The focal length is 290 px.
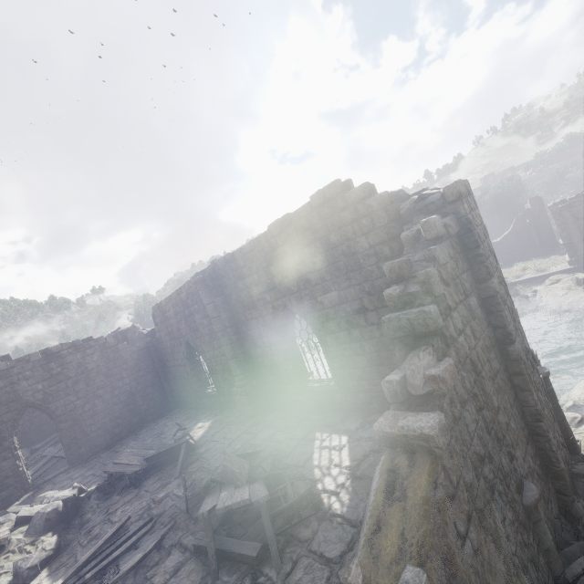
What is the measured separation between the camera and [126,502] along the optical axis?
32.3ft

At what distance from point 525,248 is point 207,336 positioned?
4219 centimetres

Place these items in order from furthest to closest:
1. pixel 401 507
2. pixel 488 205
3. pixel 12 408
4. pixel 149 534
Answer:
pixel 488 205
pixel 12 408
pixel 149 534
pixel 401 507

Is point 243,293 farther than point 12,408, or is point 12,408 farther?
point 12,408

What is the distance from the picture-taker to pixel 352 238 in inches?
324

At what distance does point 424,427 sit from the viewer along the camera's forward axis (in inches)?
139

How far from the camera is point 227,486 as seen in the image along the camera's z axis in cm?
817

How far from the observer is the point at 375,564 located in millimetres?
2928

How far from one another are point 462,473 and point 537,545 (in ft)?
9.45

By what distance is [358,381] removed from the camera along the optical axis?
9344 millimetres

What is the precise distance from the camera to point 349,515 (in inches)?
230

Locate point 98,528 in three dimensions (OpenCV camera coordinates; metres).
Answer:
(-5.93, 7.24, 8.93)

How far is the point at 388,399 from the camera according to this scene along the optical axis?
14.2ft

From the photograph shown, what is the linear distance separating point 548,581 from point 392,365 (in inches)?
184

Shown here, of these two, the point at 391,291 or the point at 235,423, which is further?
the point at 235,423

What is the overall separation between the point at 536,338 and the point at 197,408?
2470 centimetres

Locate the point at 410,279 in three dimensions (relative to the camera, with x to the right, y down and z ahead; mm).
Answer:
(2082, -217, 5145)

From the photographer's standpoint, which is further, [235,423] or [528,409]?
[235,423]

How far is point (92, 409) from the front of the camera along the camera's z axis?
55.9ft

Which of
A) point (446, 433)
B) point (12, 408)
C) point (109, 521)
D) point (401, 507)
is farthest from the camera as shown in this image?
point (12, 408)

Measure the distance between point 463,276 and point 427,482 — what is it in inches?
157

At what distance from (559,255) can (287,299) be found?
36719 millimetres

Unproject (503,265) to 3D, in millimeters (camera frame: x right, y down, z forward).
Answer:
(26564, -3270, 36719)
